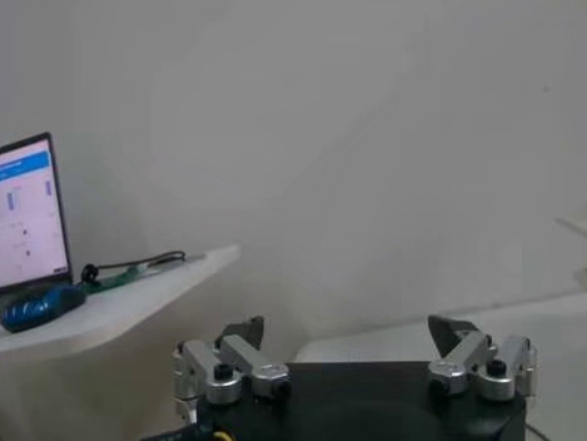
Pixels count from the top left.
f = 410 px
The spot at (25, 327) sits 16.8 inches from the camera.
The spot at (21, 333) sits 16.5 inches from the camera.
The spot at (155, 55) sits 29.7 inches from the camera.
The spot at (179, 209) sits 31.2 inches from the camera.
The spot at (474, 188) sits 25.5 inches from the camera.
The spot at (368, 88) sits 26.3 inches from the camera.
